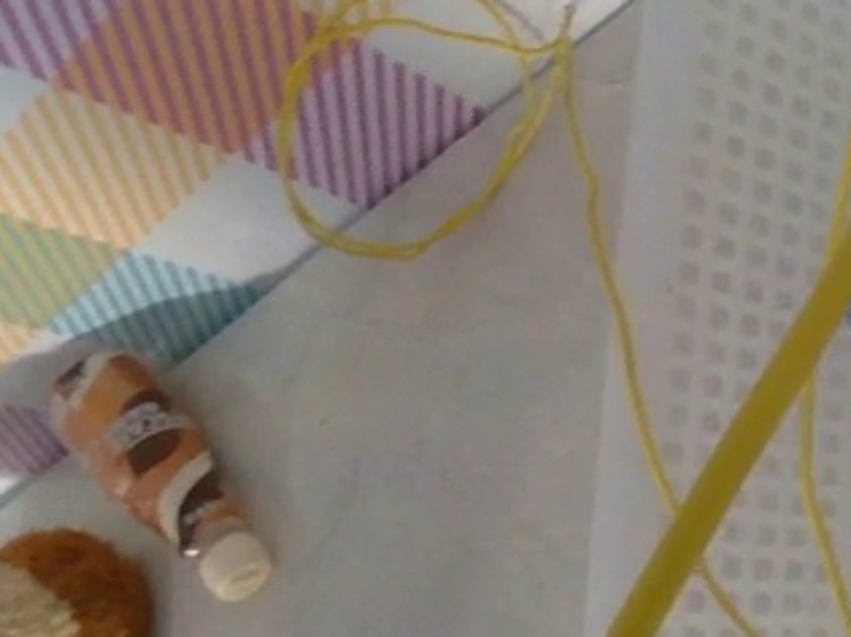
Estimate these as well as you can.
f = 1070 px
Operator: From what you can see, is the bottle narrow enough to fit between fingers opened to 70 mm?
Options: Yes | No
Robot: Yes
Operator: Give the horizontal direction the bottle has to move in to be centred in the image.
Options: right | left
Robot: right
